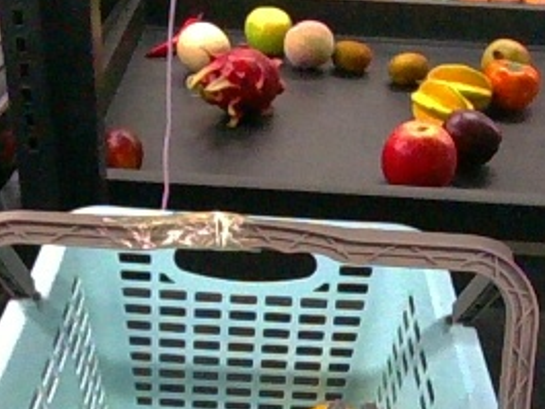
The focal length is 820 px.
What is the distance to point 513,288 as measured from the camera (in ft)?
1.32

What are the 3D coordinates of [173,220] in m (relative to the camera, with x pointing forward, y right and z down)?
(0.399, -0.048, 0.009)

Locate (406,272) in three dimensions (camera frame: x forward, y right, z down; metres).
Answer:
(0.649, 0.105, 0.054)

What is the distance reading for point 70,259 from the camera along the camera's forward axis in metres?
0.60

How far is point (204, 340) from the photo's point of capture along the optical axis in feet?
2.24

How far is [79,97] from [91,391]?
1.088ft

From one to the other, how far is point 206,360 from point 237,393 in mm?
44

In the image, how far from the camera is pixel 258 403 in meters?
0.71

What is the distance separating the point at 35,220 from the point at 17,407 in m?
0.13

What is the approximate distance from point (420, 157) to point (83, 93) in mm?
454

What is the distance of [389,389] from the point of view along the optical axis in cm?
64.3

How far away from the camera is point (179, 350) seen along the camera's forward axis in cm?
68.7

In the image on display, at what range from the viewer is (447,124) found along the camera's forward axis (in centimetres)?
116.6

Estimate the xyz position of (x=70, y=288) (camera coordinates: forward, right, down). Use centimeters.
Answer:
(59.7, -14.8, 6.2)

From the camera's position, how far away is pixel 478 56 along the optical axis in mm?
1565

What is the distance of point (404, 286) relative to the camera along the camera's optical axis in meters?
0.65
